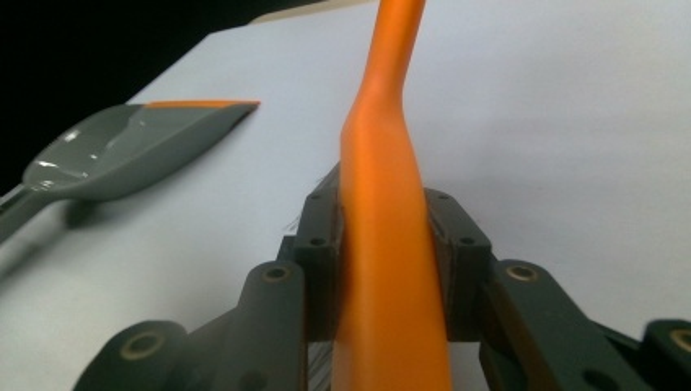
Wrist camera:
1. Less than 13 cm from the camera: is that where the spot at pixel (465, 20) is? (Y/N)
N.
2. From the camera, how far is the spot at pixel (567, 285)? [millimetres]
114 mm.
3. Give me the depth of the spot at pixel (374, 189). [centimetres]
8.7 cm.
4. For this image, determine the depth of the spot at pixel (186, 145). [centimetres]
25.9 cm.
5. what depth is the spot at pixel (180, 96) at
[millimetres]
386 mm.
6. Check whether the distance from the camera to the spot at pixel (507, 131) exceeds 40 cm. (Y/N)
N.
